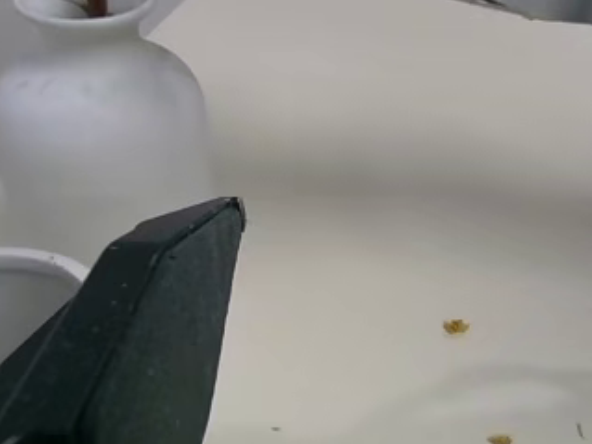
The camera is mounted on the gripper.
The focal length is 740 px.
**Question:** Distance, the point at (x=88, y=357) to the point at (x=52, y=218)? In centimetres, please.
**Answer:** The distance is about 22.1 centimetres.

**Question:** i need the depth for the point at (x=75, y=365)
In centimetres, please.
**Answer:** About 6.7 centimetres.

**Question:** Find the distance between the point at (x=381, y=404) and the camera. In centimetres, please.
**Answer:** 30.0 centimetres from the camera.

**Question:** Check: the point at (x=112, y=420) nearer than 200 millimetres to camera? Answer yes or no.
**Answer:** yes

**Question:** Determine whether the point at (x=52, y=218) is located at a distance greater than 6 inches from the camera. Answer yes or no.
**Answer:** yes

